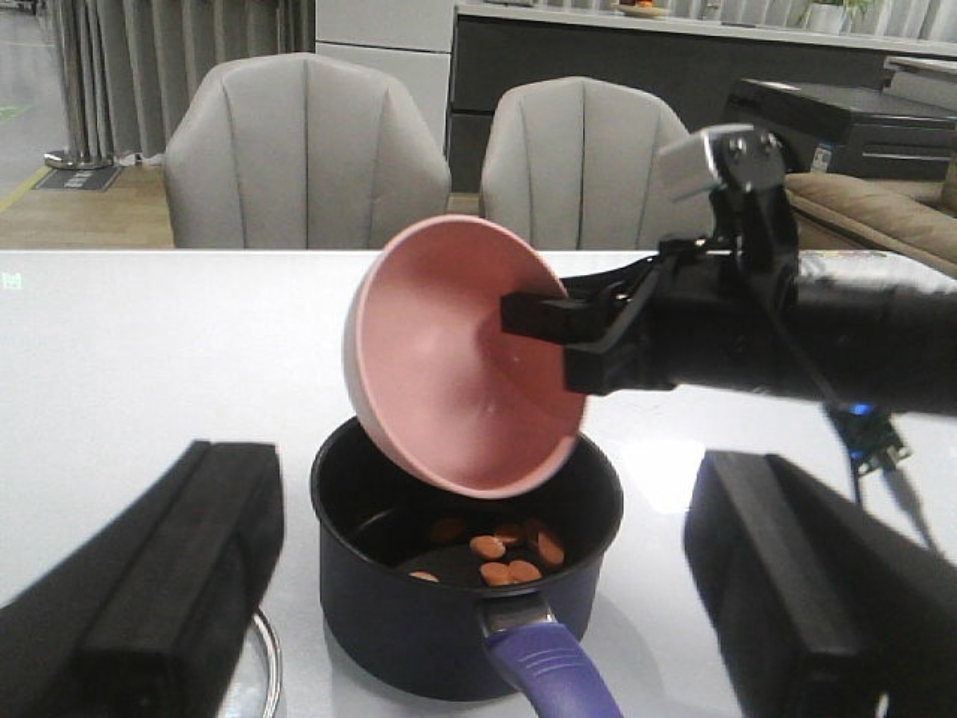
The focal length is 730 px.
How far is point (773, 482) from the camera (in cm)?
9.3
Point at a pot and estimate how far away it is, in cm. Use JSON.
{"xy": [453, 636], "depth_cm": 34.9}
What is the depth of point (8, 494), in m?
0.48
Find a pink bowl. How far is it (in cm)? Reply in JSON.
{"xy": [459, 400], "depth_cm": 38.4}
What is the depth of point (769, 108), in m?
2.13
